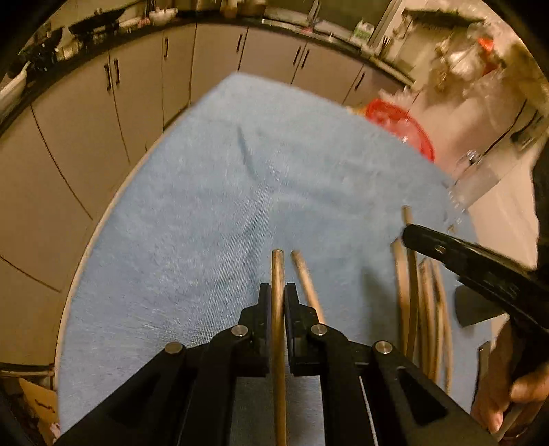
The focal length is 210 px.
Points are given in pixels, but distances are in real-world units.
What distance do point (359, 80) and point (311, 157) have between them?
120.0 centimetres

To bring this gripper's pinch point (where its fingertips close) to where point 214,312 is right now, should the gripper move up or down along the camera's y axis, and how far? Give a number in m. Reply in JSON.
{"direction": "down", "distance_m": 0.023}

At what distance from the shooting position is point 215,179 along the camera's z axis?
20.3 centimetres

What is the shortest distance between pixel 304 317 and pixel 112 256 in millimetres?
159

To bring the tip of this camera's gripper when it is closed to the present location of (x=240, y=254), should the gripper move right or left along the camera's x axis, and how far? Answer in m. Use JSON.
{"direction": "left", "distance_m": 0.028}

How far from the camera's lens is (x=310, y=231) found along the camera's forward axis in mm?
206

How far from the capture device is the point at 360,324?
0.175 metres

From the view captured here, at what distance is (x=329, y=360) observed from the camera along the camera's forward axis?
6.2cm

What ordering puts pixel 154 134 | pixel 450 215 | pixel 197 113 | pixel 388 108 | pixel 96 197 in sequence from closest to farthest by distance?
pixel 197 113, pixel 450 215, pixel 388 108, pixel 96 197, pixel 154 134

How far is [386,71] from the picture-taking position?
83.8cm

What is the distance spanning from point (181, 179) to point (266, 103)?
21.7 centimetres

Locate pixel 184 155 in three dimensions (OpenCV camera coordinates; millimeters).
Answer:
(-100, -89, 207)

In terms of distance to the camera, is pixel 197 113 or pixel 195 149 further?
pixel 197 113

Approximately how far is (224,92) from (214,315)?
341 millimetres

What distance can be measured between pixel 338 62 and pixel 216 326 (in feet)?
4.583

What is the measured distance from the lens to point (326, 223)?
8.53 inches

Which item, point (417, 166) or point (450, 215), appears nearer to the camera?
point (450, 215)

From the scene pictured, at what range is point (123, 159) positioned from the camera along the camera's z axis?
0.848 metres

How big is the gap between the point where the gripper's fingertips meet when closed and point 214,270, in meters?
0.058

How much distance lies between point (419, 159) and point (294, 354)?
1.757 ft

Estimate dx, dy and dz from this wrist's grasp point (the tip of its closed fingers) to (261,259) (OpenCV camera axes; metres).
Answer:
(-0.010, -0.015, 0.048)

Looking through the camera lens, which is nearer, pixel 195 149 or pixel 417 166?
pixel 195 149

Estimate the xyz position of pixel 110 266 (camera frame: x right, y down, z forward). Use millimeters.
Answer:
(-136, 25, 135)

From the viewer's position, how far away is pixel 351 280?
0.636 feet

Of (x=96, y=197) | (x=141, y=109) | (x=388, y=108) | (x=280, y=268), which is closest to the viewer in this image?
(x=280, y=268)

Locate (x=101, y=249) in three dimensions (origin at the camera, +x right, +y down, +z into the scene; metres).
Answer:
(-0.150, 0.012, 0.137)

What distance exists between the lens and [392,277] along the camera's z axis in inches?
8.28
